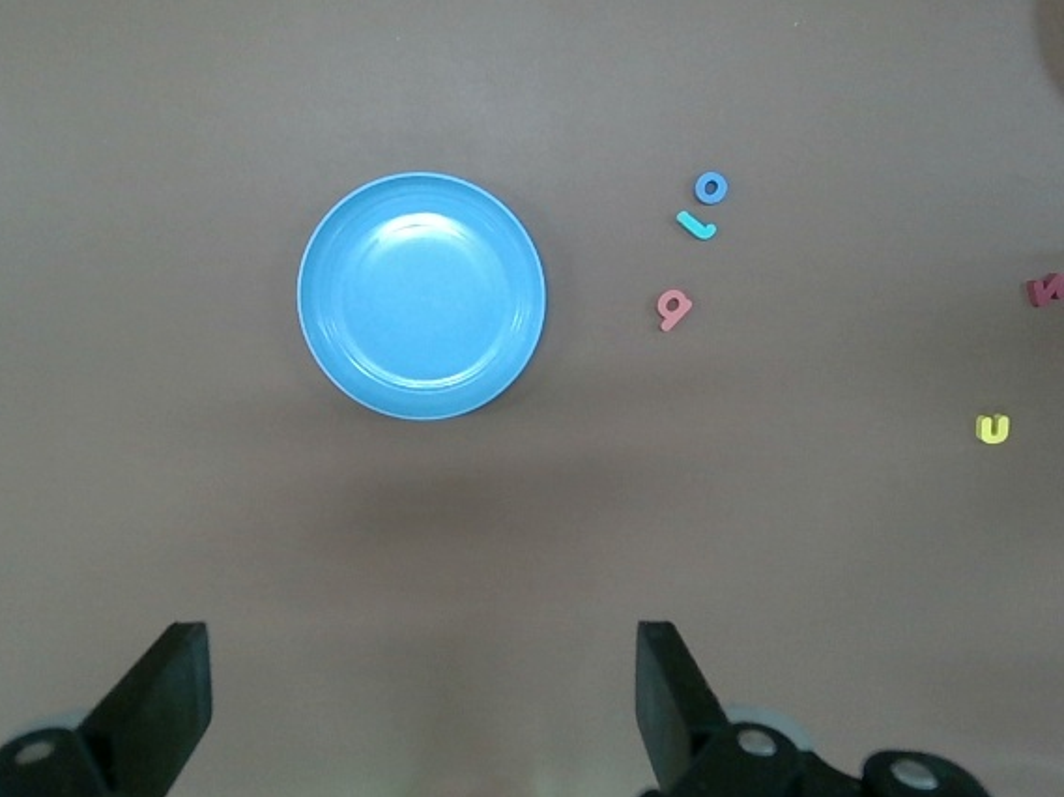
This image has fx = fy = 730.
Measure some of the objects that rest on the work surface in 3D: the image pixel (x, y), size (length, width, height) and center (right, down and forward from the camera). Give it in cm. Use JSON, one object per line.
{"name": "blue plate", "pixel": [421, 296], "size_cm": [19.3, 19.3, 1.9], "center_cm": [-8.9, -8.1, 58.3]}

